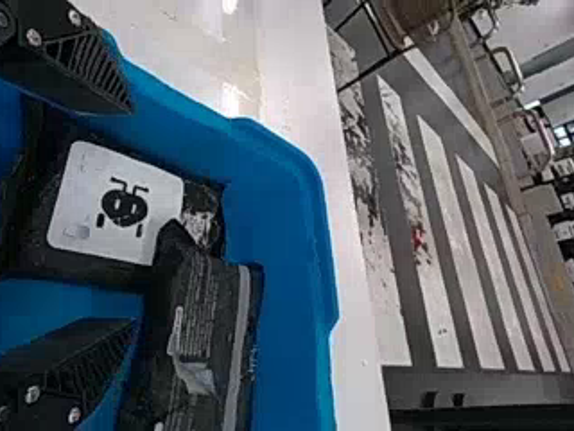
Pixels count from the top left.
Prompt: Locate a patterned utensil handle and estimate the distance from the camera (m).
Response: Not in view.

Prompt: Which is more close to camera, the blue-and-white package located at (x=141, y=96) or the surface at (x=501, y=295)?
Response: Not found.

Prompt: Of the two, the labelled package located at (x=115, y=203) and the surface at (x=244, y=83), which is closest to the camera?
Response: The labelled package located at (x=115, y=203).

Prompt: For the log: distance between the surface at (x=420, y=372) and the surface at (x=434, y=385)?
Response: 0.161 metres.

